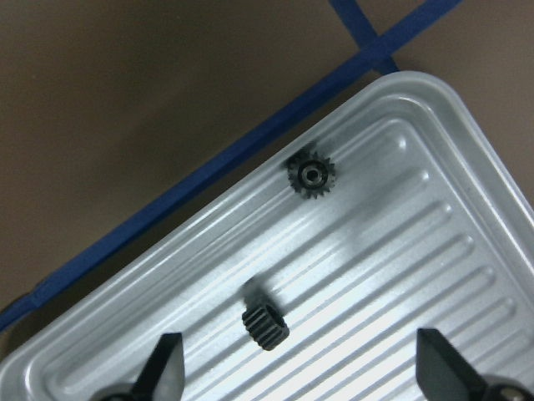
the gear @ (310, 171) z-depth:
173 mm
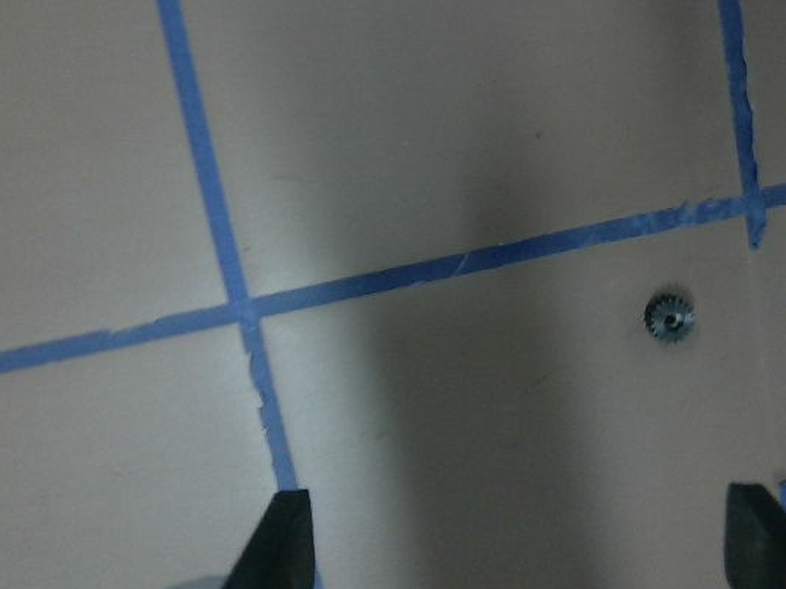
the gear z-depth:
321 mm
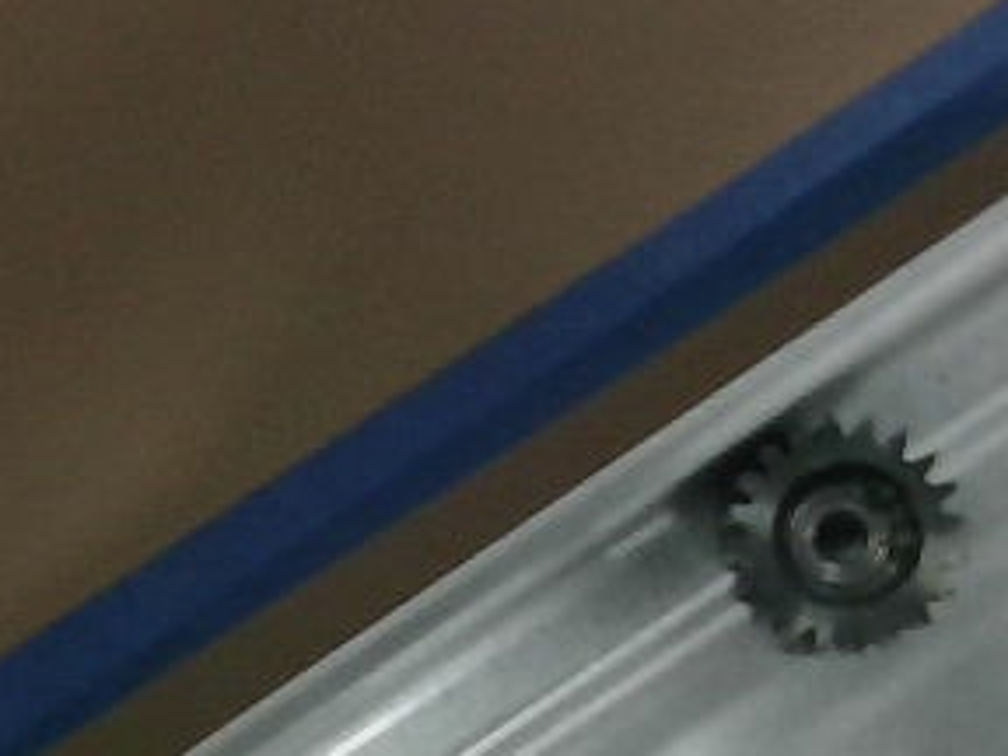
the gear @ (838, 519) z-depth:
147 mm
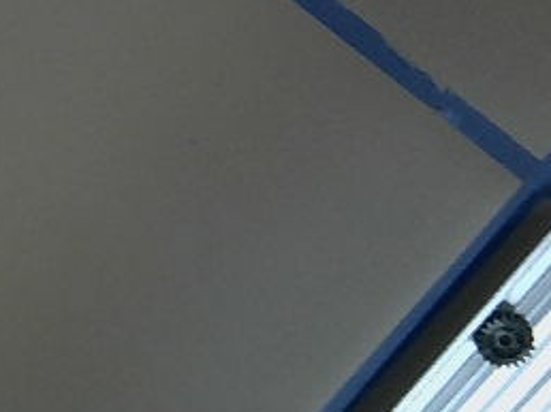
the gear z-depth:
382 mm
